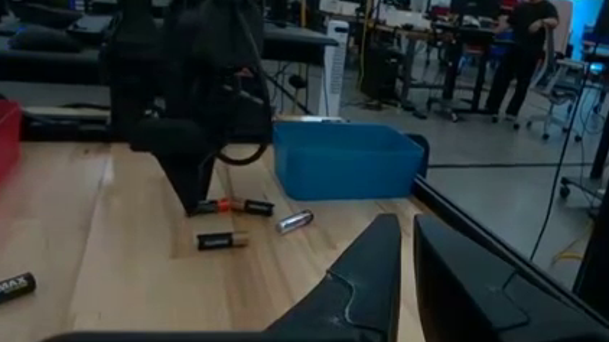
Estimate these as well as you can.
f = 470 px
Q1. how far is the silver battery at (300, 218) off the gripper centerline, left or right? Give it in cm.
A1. left: 7.4

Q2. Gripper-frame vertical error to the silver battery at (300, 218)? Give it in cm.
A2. down: 19.0

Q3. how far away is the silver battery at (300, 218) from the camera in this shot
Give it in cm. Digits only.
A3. 51.4

